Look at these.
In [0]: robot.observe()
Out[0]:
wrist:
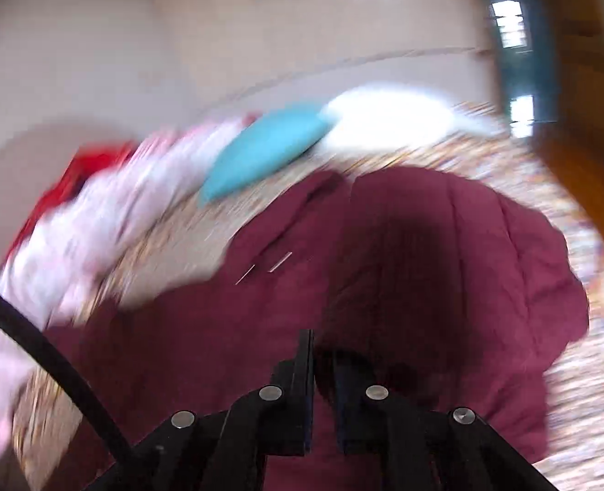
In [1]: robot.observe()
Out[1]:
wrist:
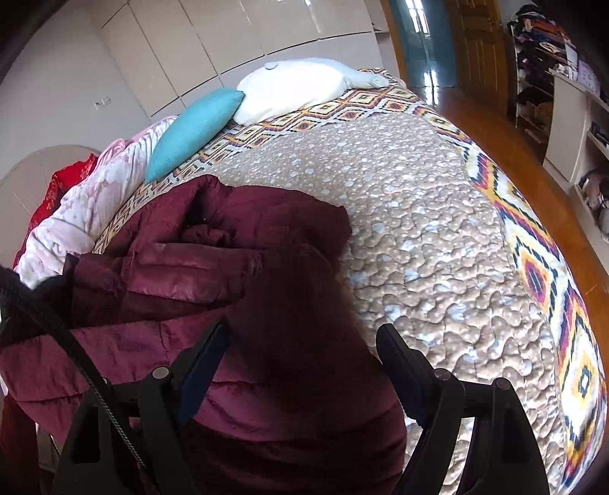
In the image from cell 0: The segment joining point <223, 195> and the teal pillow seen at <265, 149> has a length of 18.3 centimetres.
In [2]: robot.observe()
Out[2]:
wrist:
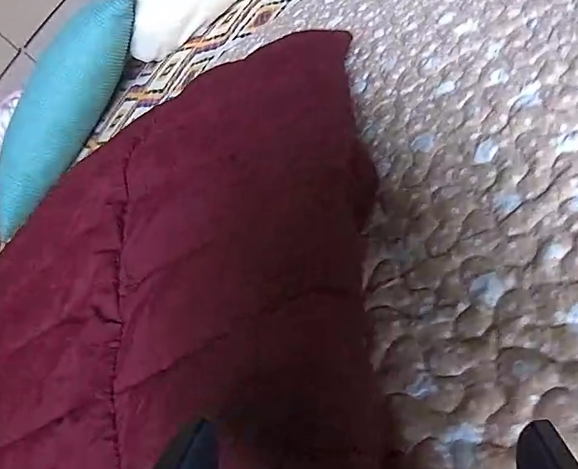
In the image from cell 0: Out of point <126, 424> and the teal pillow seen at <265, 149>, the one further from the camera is the teal pillow seen at <265, 149>.
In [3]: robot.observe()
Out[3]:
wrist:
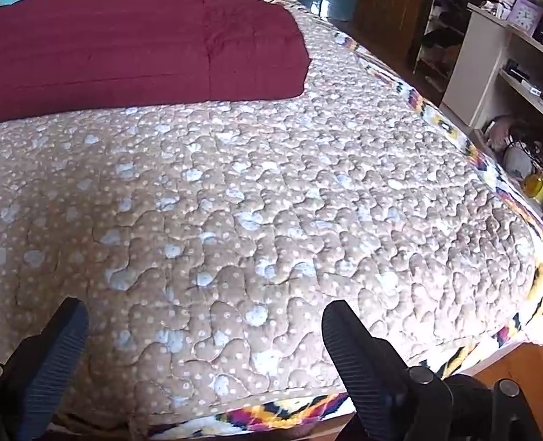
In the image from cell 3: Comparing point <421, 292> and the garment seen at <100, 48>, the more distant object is the garment seen at <100, 48>.
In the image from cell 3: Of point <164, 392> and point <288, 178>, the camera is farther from point <288, 178>.
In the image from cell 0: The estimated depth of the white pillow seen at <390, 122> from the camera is 66.5 centimetres.
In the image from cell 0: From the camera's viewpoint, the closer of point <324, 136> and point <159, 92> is point <324, 136>.
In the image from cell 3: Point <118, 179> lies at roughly 21.1 centimetres from the camera.
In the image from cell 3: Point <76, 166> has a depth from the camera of 21.2 centimetres.
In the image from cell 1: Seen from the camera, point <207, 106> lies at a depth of 58.4 centimetres.
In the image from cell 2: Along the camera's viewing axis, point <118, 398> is 18.7 centimetres out.
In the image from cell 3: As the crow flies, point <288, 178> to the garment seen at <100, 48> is 19.4 centimetres.
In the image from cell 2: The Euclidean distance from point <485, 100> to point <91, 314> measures 22.1 centimetres.
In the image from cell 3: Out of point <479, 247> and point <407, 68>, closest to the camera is point <479, 247>.
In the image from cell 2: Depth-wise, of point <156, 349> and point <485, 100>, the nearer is point <156, 349>.
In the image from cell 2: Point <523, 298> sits 16.7 centimetres from the camera.
